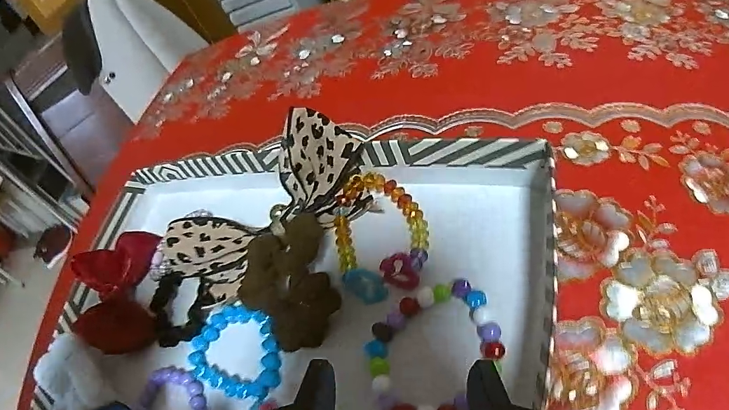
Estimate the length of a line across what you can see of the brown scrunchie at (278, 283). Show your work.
Physical size ≈ 4.9 cm
Opposite edges: (240, 298), (328, 275)
Size in the image = √((328 − 240)² + (298 − 275)²) = 91 px
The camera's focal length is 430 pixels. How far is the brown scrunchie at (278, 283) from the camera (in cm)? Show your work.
Distance = focal length × physical size ÷ size in the image = 430 × 4.9 ÷ 91 = 23.2 cm
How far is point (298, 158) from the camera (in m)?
0.23
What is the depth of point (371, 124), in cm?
29.9
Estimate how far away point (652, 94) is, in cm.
23.9
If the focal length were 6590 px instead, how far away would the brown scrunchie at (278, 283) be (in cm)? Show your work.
Distance = focal length × physical size ÷ size in the image = 6590 × 4.9 ÷ 91 = 354.8 cm
